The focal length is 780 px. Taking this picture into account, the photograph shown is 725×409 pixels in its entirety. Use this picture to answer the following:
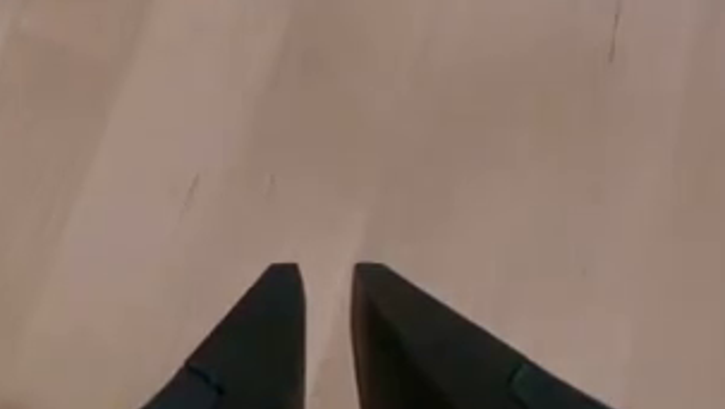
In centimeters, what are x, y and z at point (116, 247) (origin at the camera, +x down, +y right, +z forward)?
(1.4, -8.1, 24.5)

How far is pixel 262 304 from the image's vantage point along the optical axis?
8.8cm

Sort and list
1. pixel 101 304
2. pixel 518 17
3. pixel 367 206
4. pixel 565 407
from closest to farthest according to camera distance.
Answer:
pixel 565 407 → pixel 101 304 → pixel 367 206 → pixel 518 17

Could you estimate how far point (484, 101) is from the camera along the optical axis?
0.28 metres

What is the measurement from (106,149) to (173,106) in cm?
2.7

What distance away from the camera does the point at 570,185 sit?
273 mm

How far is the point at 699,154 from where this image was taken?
0.928 ft

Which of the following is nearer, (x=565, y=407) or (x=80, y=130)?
(x=565, y=407)

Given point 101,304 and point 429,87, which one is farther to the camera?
point 429,87

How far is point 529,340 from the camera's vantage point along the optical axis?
25.7cm

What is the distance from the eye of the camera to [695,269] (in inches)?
10.68

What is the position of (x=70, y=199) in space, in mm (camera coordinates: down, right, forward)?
(-1, -97, 247)

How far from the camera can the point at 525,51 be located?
285 mm

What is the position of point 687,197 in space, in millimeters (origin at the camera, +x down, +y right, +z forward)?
(-3, 109, 278)

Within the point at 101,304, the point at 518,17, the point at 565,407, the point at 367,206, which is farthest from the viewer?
the point at 518,17

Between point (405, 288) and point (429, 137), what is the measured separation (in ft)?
0.58

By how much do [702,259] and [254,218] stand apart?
149 mm

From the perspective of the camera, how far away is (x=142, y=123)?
10.13 inches

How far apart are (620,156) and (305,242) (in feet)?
0.37

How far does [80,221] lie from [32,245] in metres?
0.02

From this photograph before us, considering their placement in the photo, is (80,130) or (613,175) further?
(613,175)

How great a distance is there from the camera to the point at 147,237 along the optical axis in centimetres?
24.7

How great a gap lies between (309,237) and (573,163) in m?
0.09
